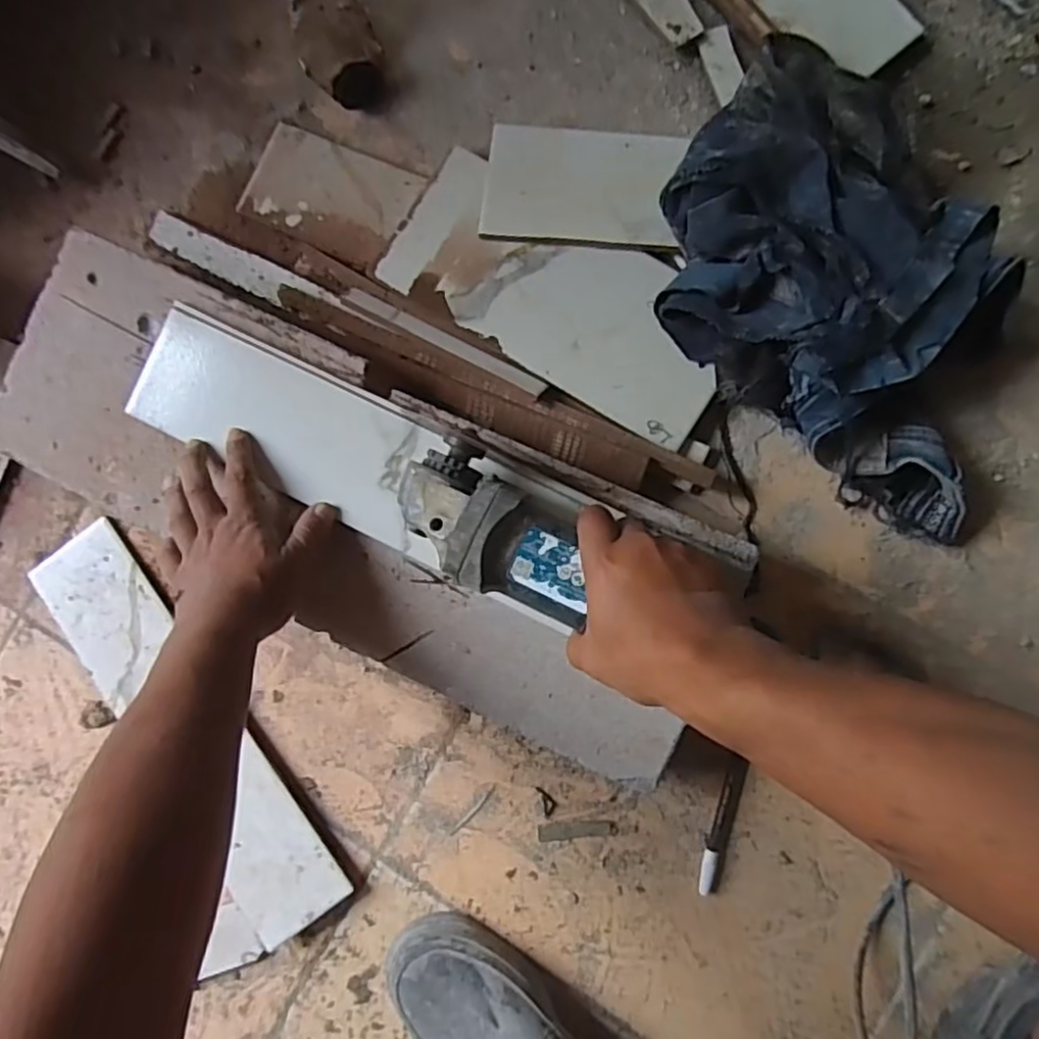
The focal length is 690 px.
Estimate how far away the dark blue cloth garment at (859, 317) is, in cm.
51.0
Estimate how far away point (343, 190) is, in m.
0.59
